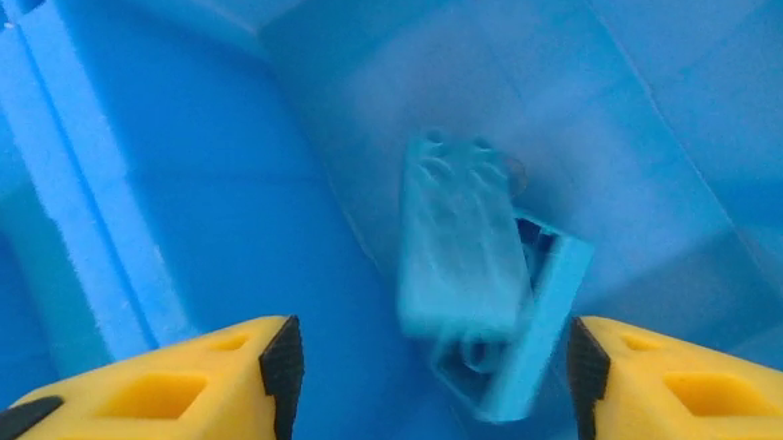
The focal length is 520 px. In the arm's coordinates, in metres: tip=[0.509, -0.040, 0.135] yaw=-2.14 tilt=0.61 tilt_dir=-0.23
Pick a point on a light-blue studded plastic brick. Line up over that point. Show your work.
Light-blue studded plastic brick: at (463, 272)
Going straight down, the gripper lands at: (480, 287)
Offset right in the image ~ -0.005 m
Offset up in the image ~ 0.004 m
Image right, in the arm's axes = (cos(yaw), sin(yaw)) = (cos(-2.14), sin(-2.14)) = (-0.539, -0.842)
Image up, in the arm's axes = (-sin(yaw), cos(yaw)) = (0.842, -0.539)
Move = offset right * image right + offset up * image up = -0.005 * (-0.539, -0.842) + 0.004 * (0.842, -0.539) = (0.006, 0.002) m
New position = tip + move = (0.509, -0.040) + (0.006, 0.002) = (0.515, -0.038) m
Distance to move = sqrt(0.006**2 + 0.002**2) = 0.006 m
Lined up before moving (within 0.02 m)? 0.006 < 0.02, so yes
